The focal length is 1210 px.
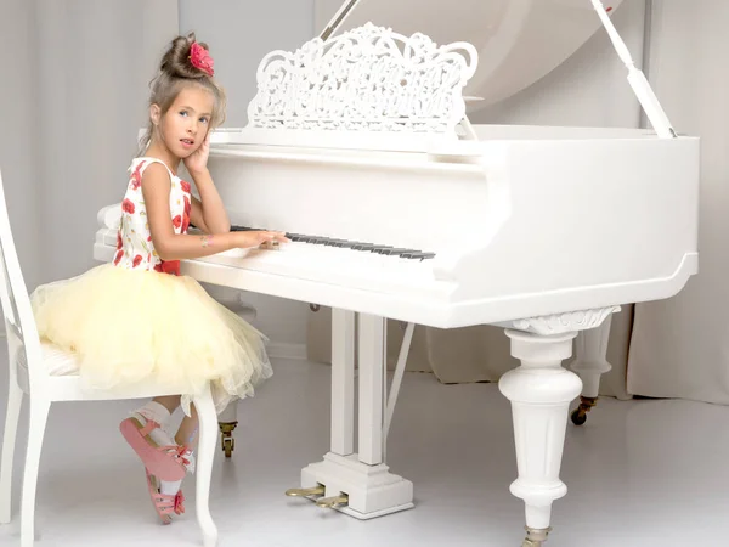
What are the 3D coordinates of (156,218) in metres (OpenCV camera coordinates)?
(-0.48, -0.13, 2.81)

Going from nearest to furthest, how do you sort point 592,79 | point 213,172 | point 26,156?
1. point 213,172
2. point 592,79
3. point 26,156

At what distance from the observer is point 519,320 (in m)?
2.53

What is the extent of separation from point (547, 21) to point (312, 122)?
3.89ft

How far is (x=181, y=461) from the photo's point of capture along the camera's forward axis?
292 centimetres

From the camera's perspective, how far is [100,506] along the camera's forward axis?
3.20 m

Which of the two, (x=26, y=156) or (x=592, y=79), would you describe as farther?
(x=26, y=156)

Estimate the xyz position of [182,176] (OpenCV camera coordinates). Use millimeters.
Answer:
(-528, -281, 3523)

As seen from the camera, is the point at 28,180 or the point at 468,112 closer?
the point at 468,112

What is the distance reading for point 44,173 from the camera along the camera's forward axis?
5.51m

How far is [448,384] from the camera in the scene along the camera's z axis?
15.7 feet

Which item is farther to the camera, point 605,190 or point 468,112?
point 468,112

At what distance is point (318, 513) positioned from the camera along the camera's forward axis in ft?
10.3

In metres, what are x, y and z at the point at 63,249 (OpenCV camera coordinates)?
(-1.37, -0.11, 5.51)

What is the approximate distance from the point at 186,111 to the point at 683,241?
1222 millimetres

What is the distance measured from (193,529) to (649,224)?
1.33m

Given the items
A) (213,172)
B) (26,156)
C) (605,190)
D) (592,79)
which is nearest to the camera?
(605,190)

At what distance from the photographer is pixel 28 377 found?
272cm

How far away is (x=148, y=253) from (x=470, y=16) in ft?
4.27

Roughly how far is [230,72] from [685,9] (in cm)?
193

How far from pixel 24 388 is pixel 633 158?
1.49 metres

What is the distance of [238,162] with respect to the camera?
3.18m

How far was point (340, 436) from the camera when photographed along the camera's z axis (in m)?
3.12
